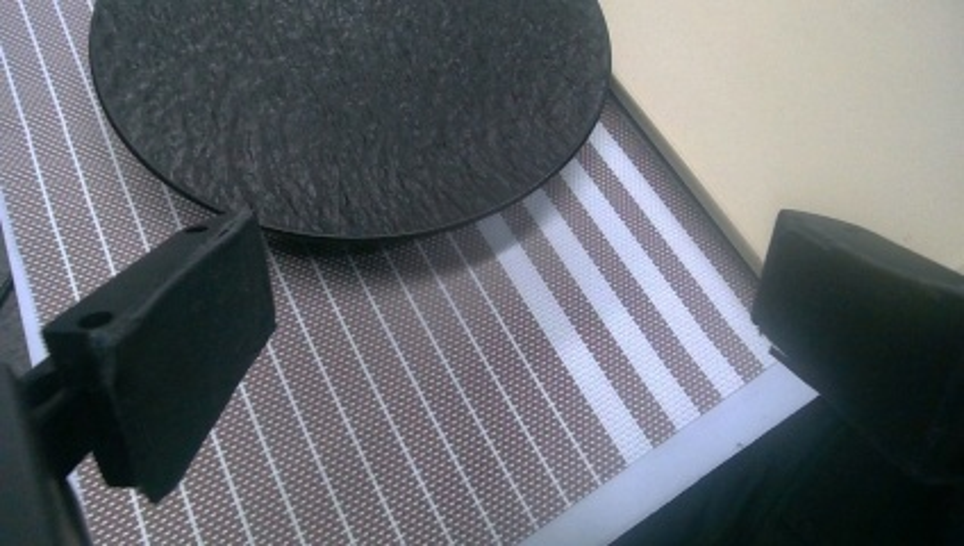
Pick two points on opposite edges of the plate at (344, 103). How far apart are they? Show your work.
True size ≈ 18.2 cm
Edge pixels: (110, 121), (596, 121)
Apparent size = 596 - 110 = 486 px
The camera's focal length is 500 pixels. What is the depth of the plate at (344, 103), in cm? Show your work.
Depth = focal length × true size / apparent size = 500 × 18.2 / 486 = 18.7 cm
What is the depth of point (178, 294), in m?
0.064
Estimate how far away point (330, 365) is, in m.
0.170
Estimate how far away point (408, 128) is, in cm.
20.3
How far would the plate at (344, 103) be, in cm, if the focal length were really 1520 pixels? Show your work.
Depth = focal length × true size / apparent size = 1520 × 18.2 / 486 = 56.9 cm
